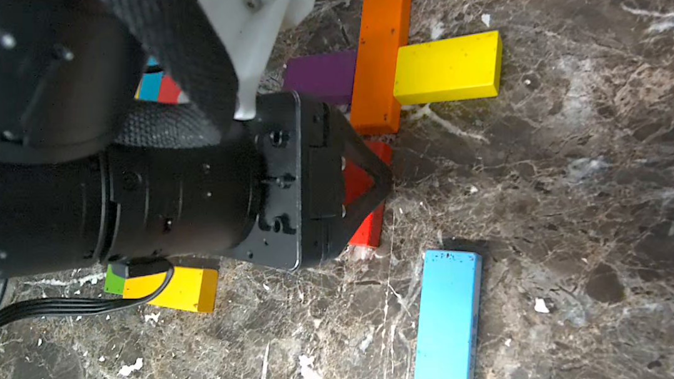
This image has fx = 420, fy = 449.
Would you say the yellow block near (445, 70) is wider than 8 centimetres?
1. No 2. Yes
1. No
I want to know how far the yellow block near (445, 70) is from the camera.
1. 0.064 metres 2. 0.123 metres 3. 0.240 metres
3. 0.240 metres
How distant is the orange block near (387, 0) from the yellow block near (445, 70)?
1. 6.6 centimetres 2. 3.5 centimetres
1. 6.6 centimetres
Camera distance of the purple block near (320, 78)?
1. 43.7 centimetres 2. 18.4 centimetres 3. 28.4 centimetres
3. 28.4 centimetres
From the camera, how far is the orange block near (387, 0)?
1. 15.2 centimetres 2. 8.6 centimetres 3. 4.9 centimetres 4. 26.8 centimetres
4. 26.8 centimetres
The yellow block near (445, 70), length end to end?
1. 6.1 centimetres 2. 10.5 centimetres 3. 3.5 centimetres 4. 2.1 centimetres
1. 6.1 centimetres
